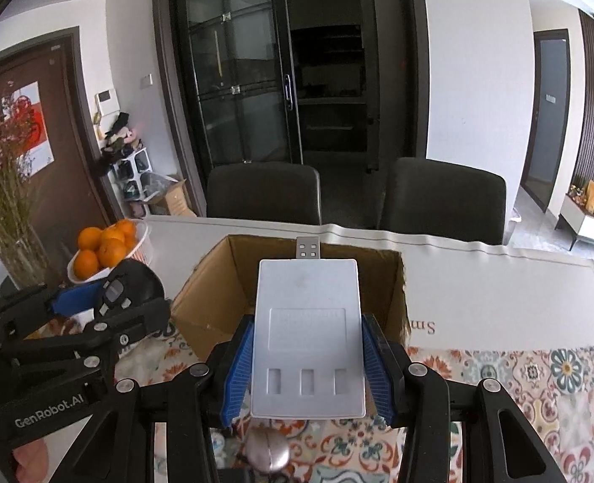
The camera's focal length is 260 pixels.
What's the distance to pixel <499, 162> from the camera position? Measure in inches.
41
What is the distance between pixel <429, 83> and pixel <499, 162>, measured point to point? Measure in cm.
57
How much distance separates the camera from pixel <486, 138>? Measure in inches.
40
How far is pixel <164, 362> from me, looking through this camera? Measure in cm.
36
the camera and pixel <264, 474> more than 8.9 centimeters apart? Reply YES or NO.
YES
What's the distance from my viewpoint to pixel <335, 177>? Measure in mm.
2619
